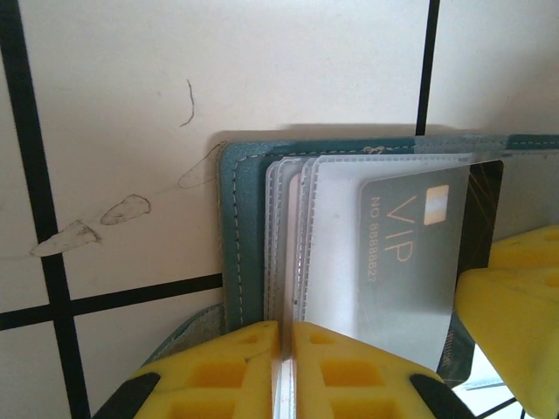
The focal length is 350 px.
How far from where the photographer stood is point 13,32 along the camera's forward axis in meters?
0.060

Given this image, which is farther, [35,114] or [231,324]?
[231,324]

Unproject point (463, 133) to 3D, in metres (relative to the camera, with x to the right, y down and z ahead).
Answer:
(0.061, -0.026, 0.113)

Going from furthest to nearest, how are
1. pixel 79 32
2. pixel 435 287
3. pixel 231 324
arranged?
1. pixel 435 287
2. pixel 231 324
3. pixel 79 32

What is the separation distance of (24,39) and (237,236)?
0.056 metres

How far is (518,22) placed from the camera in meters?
0.111

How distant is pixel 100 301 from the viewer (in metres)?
0.078

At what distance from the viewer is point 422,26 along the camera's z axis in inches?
3.77

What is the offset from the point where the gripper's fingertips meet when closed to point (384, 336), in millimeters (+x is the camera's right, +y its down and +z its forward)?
(32, 5, 13)

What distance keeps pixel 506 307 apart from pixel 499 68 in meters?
0.077

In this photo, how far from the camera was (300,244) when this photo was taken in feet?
0.285

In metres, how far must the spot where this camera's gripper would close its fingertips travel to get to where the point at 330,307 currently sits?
0.015

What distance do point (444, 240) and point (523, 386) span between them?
0.137ft

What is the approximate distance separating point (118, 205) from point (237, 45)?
44 mm

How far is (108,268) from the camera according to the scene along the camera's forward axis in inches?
3.02

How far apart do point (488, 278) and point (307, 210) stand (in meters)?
0.059

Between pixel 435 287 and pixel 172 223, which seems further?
pixel 435 287

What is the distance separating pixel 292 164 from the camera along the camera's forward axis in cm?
8.1

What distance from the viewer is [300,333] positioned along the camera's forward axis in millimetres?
80

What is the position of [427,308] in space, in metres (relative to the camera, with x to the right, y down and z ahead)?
(0.048, 0.031, 0.111)

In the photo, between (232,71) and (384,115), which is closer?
(232,71)

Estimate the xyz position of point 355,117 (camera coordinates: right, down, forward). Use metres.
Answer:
(0.021, -0.026, 0.094)

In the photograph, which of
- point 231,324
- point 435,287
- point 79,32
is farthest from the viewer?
point 435,287

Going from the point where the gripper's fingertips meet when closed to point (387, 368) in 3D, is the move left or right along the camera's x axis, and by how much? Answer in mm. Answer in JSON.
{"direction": "right", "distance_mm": 19}

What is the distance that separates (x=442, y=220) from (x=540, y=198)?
0.051 metres

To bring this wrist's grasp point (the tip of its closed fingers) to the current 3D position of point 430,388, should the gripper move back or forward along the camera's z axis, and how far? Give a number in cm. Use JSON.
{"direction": "back", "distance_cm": 3.5}

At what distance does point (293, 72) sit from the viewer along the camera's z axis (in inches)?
3.28
